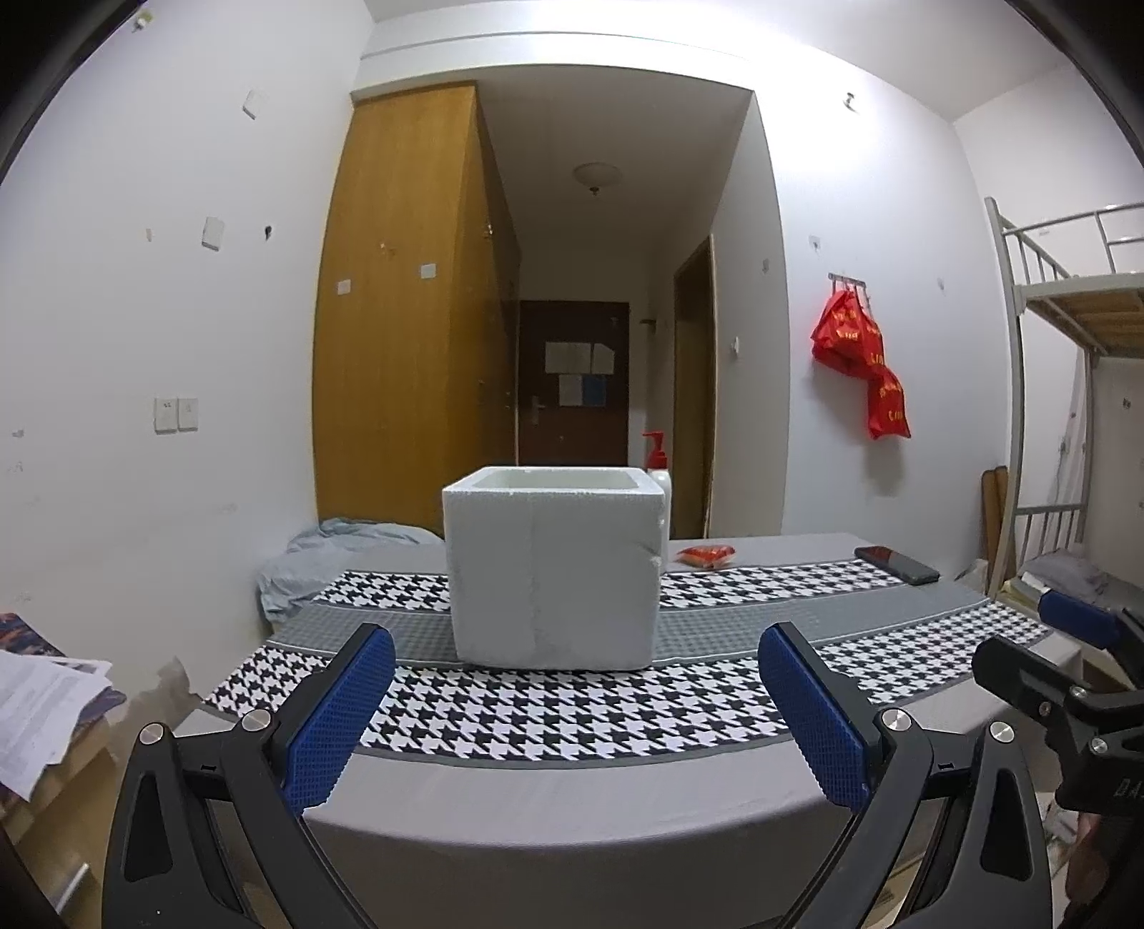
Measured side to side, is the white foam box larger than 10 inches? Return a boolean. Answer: false
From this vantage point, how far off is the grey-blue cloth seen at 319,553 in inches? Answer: 52.5 inches
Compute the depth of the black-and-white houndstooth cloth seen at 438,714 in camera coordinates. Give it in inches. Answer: 11.8 inches
